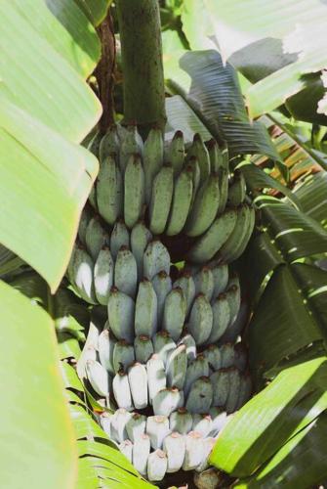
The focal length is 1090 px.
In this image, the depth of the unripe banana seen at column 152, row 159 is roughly 2.2 meters.
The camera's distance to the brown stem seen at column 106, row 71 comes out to 2.3 meters.
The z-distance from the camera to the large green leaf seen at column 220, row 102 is 2.5 meters.
